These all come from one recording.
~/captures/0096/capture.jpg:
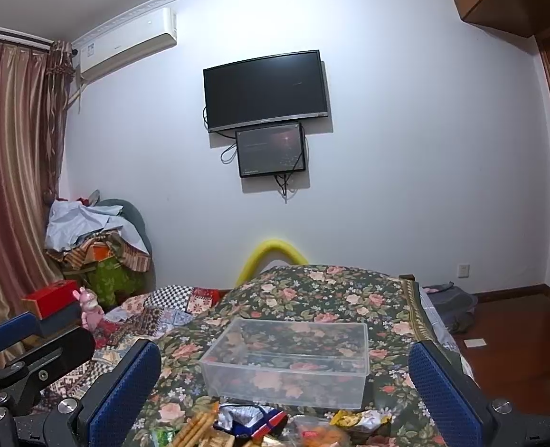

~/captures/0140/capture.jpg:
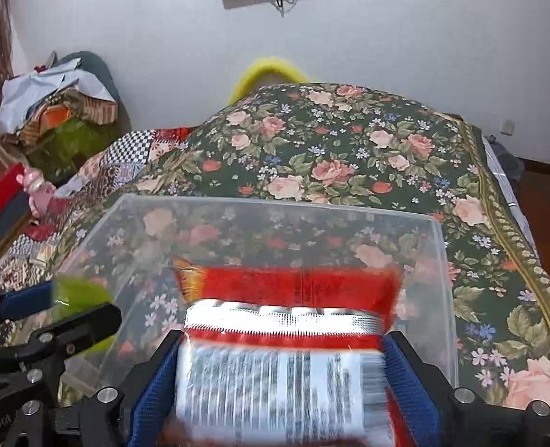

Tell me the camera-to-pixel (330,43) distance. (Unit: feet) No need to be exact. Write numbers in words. four feet
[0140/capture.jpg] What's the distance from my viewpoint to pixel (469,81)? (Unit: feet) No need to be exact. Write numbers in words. four feet
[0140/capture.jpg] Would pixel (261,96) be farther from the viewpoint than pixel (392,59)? no
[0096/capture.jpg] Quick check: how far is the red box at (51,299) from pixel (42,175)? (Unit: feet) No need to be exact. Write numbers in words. four feet
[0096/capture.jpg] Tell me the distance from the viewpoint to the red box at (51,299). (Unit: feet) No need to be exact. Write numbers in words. three feet
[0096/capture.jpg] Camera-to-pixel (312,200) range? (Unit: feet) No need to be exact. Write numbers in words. six feet
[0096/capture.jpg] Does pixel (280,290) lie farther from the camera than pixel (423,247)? no
